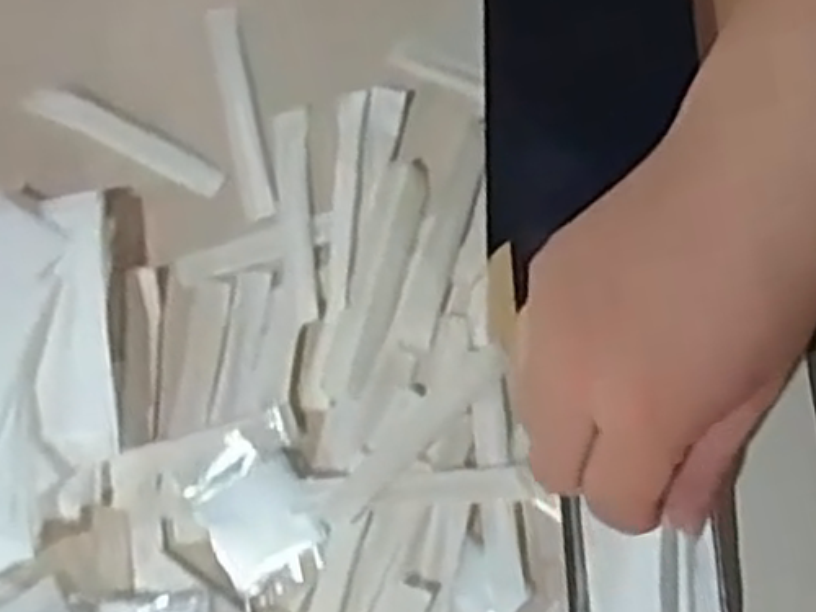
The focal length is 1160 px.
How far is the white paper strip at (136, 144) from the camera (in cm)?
45.5
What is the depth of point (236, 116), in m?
0.456
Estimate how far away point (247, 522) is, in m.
0.417
